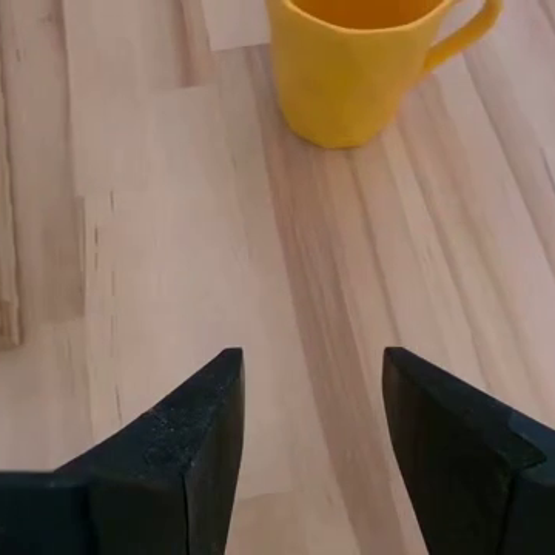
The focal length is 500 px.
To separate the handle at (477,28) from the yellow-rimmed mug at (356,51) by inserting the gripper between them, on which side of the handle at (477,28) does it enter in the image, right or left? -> Left
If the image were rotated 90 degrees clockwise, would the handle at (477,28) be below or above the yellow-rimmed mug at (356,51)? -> Below
